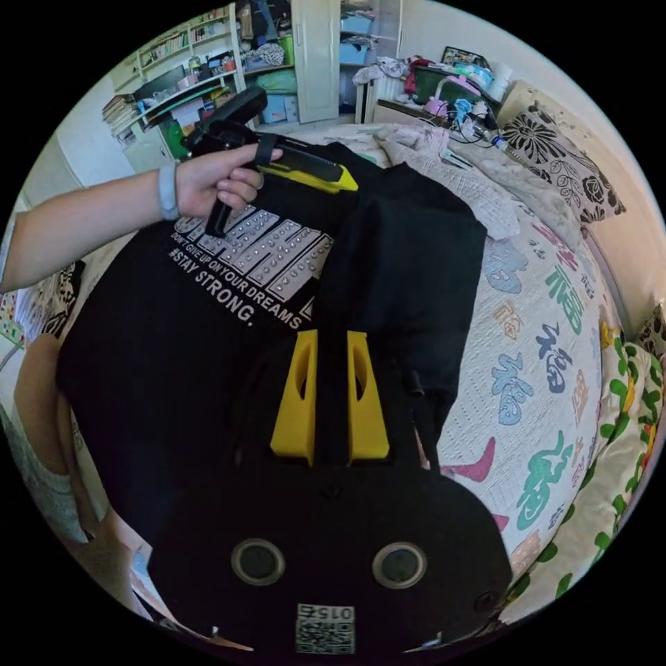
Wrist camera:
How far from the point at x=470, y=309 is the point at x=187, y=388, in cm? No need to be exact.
27 centimetres
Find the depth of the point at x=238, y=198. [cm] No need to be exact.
17 centimetres
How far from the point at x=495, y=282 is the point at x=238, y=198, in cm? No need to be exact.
33 centimetres
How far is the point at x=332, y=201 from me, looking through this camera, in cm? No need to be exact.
22 centimetres
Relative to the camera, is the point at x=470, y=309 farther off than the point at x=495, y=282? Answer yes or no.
no
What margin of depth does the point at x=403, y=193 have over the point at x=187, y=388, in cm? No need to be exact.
8 centimetres
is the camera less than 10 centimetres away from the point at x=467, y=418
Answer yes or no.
no
